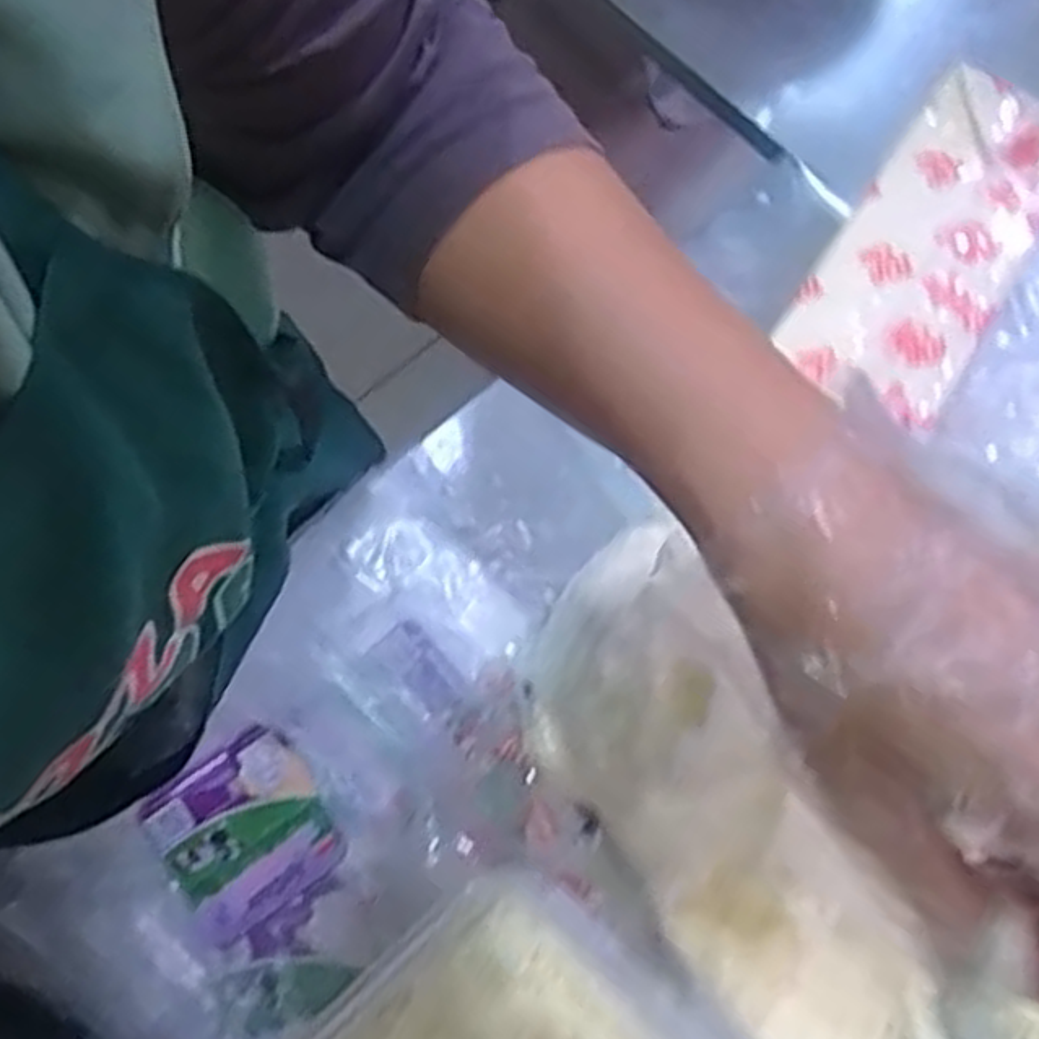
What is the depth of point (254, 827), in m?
0.527
